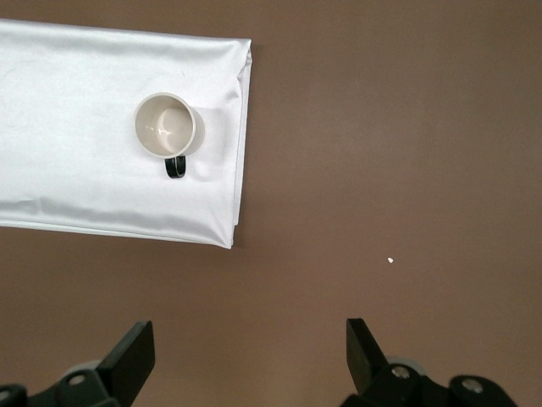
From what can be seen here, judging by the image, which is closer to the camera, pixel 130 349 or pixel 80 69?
pixel 130 349

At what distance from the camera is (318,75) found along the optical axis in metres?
0.55

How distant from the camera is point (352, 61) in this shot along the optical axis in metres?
0.55

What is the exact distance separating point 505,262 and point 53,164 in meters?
0.82

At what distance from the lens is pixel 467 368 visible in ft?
2.00

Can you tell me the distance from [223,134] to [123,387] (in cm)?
47.7

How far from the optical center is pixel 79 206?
57.2 cm

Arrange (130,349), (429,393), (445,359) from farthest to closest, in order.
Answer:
1. (445,359)
2. (130,349)
3. (429,393)

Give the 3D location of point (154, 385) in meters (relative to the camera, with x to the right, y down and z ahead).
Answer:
(-0.230, 0.350, 0.631)

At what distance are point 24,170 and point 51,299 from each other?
0.24 metres

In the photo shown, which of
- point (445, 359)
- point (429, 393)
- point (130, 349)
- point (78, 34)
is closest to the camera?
point (429, 393)

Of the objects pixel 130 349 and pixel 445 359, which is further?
pixel 445 359

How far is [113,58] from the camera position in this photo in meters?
0.55

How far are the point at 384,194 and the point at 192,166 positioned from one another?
338mm

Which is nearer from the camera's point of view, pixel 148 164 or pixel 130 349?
pixel 130 349

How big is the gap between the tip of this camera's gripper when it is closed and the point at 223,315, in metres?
0.47

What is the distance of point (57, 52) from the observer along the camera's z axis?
0.55 m

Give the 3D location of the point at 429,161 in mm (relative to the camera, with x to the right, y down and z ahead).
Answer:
(271, -75, 563)

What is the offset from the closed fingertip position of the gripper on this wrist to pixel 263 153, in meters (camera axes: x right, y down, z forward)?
(-0.005, -0.149, 0.404)

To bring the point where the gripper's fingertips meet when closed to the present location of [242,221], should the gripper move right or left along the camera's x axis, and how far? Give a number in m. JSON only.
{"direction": "left", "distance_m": 0.043}

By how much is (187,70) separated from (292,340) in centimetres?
51.5

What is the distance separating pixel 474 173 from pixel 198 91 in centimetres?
49.5

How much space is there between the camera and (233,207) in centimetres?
56.8

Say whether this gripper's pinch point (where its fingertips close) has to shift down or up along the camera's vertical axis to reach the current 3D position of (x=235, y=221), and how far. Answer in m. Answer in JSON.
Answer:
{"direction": "up", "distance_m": 0.030}

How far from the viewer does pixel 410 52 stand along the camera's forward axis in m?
0.54

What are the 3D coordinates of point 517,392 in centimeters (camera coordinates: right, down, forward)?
(46.0, 35.2, 61.4)

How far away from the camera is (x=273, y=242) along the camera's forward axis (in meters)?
0.59
